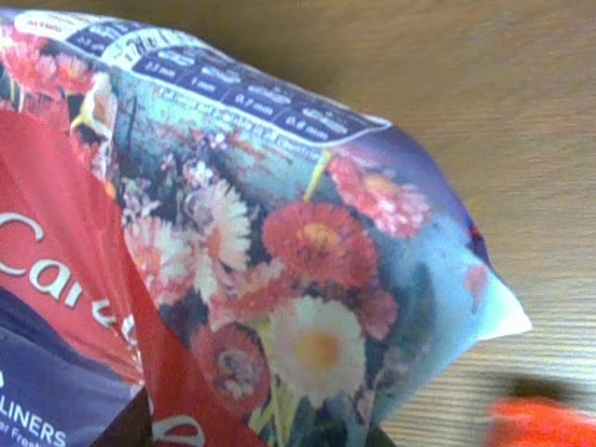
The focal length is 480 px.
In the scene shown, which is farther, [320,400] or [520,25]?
[520,25]

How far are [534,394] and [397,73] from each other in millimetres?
103

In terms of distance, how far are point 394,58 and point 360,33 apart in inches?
0.50

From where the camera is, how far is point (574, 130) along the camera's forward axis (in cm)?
14.0

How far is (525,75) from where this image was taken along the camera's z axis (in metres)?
0.14

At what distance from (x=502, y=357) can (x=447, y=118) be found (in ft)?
0.24

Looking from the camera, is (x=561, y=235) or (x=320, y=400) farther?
(x=561, y=235)

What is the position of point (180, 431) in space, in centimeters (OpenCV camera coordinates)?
(-1.7, 3.1, 6.8)

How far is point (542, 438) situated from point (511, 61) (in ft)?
0.36

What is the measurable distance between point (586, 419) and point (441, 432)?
1.56 inches

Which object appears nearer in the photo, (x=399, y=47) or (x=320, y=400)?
(x=320, y=400)

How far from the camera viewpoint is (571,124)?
5.51 inches

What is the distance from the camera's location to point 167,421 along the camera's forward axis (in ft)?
0.23

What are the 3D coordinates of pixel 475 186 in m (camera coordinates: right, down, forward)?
(0.051, -0.011, 0.145)

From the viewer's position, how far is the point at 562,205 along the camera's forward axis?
0.466 ft

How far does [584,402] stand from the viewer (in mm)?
146

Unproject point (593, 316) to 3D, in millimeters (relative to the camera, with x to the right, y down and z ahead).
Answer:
(82, 26, 143)

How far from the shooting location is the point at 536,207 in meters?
0.14

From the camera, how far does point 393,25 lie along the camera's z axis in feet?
0.47

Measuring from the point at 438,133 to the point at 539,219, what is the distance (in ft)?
0.12

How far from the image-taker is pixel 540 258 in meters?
0.14
